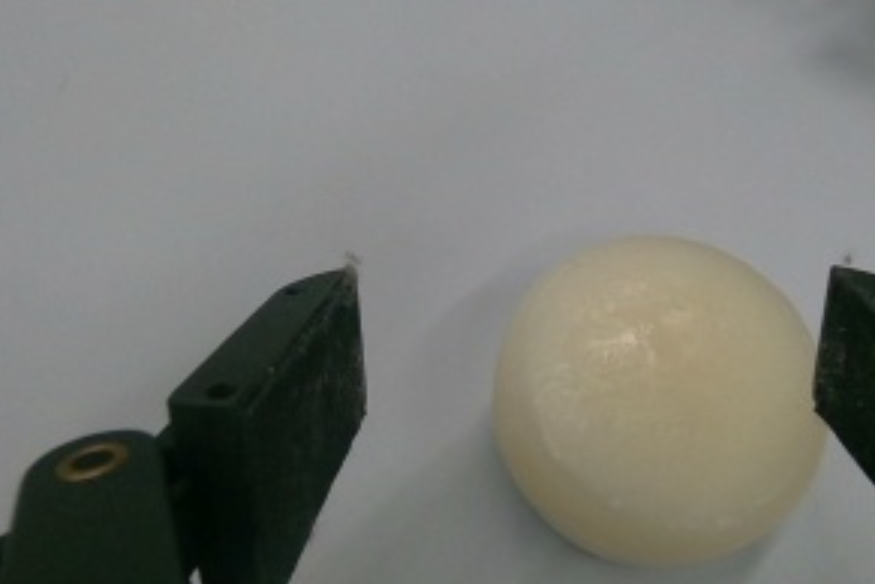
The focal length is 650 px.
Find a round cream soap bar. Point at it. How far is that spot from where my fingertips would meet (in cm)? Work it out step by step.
Where the fingertips would meet: pixel (582, 308), depth ~ 11.2 cm
Round cream soap bar: pixel (657, 425), depth ~ 11.6 cm
Ahead = object depth - fingertip depth = 11.6 - 11.2 = 0.4 cm
Right of the fingertips ~ 1.4 cm
Down from the fingertips ~ 2.1 cm
Straight-line distance = sqrt(ahead**2 + right**2 + down**2) = sqrt(0.4**2 + 1.4**2 + 2.1**2) = 2.6 cm
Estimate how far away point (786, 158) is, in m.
0.201
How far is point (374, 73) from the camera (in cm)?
21.1
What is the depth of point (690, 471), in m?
0.113
